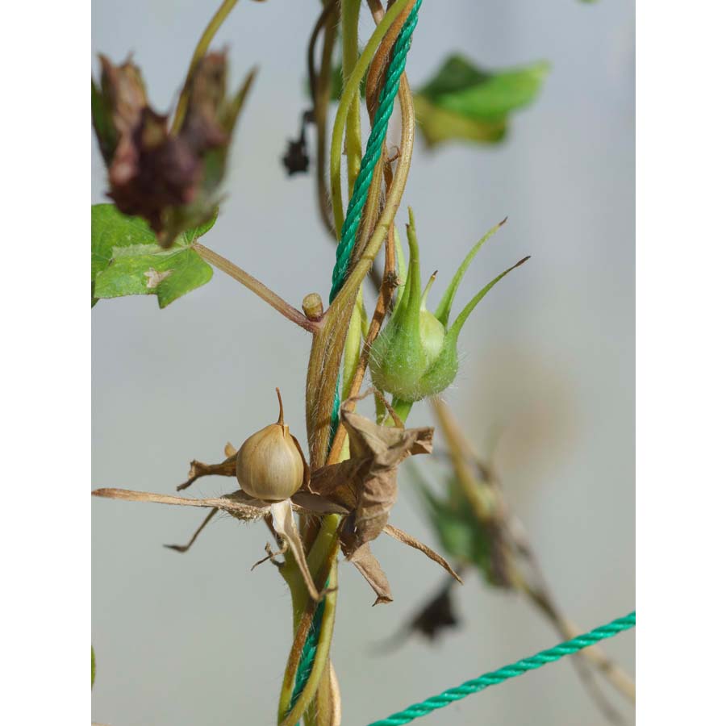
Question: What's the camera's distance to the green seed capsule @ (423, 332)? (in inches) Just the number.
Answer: 6.3

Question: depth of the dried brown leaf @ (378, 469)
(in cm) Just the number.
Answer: 14.0

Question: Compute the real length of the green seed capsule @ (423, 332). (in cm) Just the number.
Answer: 3.2

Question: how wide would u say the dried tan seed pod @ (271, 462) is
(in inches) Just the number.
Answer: 0.4

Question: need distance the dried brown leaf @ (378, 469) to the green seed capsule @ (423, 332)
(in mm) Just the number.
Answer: 29

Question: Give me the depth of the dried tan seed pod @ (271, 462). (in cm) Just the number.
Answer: 14.5

